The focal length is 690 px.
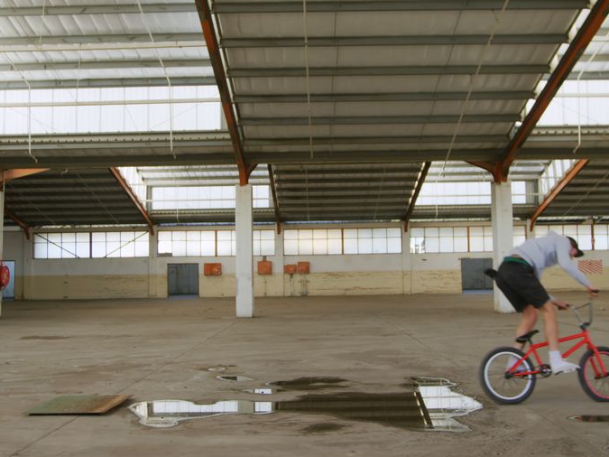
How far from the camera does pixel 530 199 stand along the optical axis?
3591cm

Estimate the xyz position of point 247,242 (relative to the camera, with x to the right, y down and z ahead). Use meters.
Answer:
(-1.84, 0.45, 22.34)

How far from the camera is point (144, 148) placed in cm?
2248

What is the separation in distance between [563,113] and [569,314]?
8.43m

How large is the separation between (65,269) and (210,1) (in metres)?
27.0

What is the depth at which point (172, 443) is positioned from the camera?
543 centimetres

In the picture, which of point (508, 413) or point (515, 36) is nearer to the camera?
point (508, 413)

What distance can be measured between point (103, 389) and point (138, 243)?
3082 centimetres

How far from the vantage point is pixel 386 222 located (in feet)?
123

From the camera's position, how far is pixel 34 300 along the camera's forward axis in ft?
124

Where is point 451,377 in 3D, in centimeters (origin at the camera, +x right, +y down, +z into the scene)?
(185, 188, 868)

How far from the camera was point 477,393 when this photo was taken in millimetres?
7518

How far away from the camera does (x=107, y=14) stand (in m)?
19.0

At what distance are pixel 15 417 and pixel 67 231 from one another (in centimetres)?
3316

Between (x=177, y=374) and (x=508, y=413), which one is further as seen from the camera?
(x=177, y=374)

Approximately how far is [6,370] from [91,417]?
431 cm

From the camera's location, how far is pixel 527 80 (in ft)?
57.6

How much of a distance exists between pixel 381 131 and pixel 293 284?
61.5ft

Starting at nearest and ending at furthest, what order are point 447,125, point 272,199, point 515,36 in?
point 515,36, point 447,125, point 272,199

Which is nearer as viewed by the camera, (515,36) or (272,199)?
(515,36)

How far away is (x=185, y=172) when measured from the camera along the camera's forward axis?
3428 centimetres

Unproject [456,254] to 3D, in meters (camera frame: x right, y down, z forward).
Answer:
(8.38, 1.42, 38.05)

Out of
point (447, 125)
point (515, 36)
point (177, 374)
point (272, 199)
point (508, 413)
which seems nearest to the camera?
point (508, 413)
